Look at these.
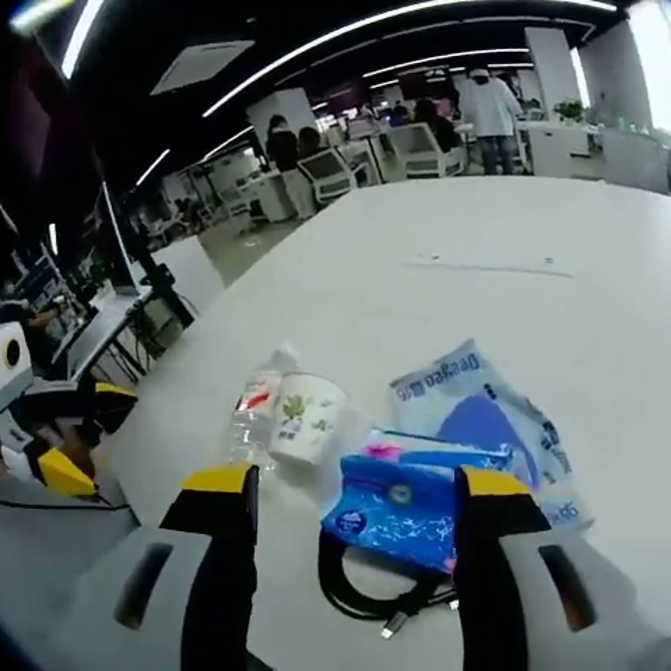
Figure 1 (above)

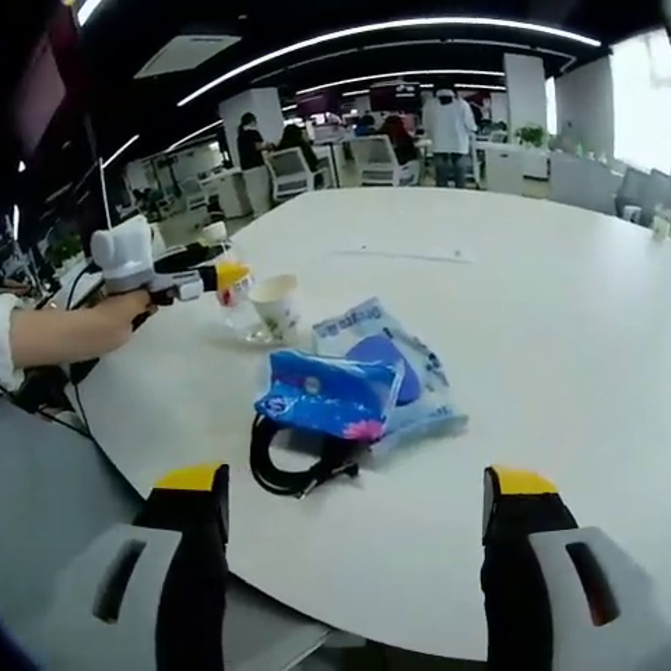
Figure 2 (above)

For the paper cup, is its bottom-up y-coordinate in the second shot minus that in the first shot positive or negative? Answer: Positive
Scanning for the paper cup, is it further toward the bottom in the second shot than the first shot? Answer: No
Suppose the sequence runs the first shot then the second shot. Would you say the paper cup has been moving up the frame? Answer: Yes
